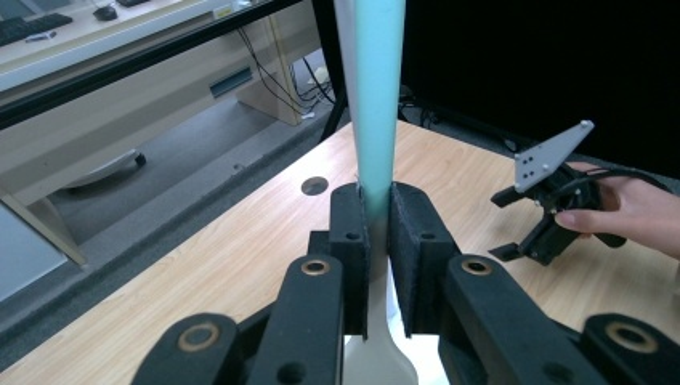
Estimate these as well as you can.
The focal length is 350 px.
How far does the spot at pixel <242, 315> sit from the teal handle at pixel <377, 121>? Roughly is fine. 44 centimeters
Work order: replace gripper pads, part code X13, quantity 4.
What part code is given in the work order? X13
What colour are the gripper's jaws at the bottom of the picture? Black
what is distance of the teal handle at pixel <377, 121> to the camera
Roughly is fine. 8 centimeters
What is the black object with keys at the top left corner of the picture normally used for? It is used for typing on a computer.
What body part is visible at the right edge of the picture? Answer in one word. Hand
